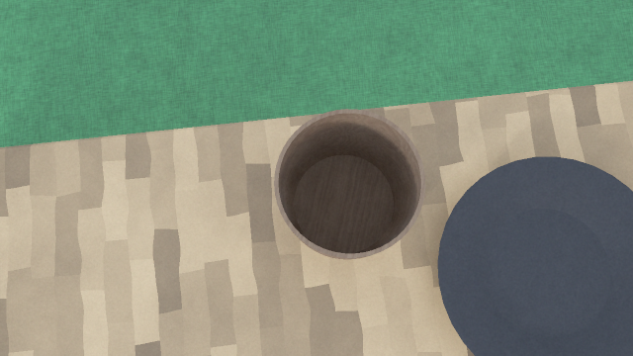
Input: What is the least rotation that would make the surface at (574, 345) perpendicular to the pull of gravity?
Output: 28°.
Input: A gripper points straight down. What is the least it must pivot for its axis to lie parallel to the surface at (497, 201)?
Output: 67°.
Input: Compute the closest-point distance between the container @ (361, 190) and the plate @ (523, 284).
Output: 30 millimetres.
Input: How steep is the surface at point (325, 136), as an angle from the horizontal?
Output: 88°.
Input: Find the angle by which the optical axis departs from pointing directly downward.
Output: 10°.
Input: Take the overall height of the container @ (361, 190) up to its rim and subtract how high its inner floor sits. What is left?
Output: 86 millimetres.
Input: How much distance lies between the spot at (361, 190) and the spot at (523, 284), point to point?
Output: 124 millimetres.
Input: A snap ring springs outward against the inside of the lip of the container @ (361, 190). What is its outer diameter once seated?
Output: 74 millimetres.
